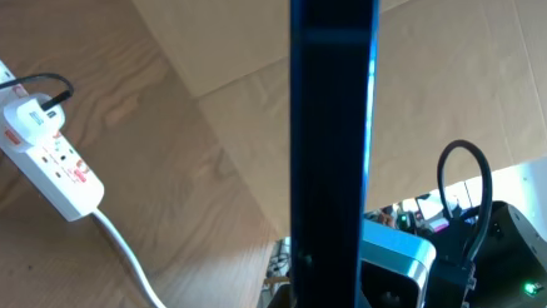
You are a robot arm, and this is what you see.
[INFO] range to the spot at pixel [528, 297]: 22.2cm
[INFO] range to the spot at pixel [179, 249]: 69.0cm
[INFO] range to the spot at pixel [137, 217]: 63.4cm
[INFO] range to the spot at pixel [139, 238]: 62.1cm
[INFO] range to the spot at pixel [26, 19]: 59.3cm
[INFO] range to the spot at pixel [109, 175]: 61.6cm
